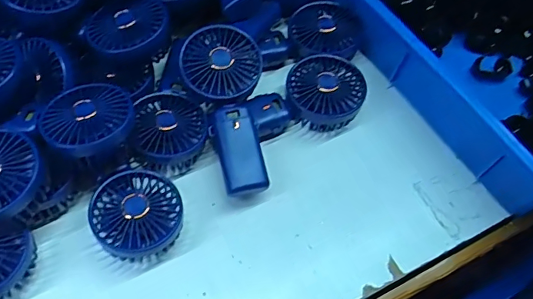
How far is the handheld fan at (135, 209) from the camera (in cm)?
45.0
